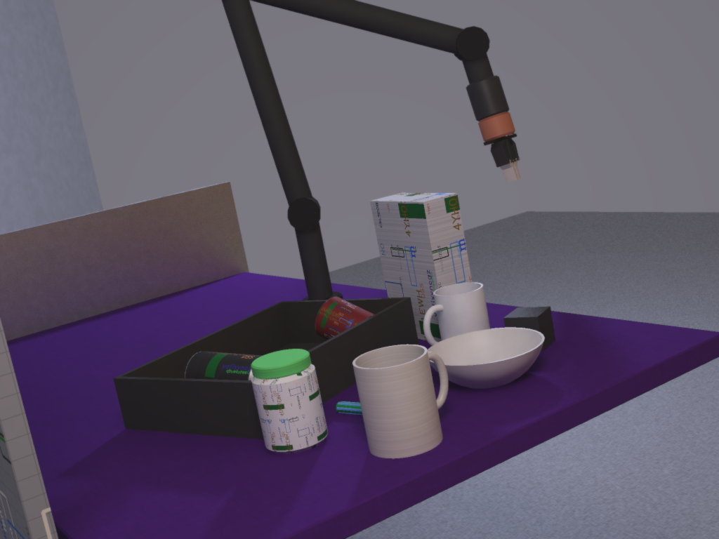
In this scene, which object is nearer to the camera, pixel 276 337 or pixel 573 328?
pixel 573 328

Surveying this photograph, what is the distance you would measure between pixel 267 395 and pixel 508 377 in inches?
12.12

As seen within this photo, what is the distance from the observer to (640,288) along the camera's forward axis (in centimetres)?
463.3

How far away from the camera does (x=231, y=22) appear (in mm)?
1690

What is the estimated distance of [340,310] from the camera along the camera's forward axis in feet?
4.717

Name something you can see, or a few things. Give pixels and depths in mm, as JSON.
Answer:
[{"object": "box", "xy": [420, 248], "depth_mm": 1439}, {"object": "mug", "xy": [400, 399], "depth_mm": 1038}]

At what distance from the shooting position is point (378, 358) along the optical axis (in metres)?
1.112

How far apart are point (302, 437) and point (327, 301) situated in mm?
367

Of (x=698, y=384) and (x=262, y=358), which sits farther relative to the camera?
(x=698, y=384)

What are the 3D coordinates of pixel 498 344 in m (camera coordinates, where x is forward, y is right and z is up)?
(1.311, 0.191, -0.104)

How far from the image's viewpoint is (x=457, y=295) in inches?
53.13

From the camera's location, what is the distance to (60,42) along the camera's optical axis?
590.5cm

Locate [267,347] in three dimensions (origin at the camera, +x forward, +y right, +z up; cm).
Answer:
(158.0, -15.3, -12.8)

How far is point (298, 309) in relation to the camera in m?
1.600

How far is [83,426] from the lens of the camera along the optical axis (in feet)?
4.551

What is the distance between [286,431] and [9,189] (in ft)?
14.398

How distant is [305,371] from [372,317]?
29.0cm

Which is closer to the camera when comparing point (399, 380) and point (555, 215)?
point (399, 380)
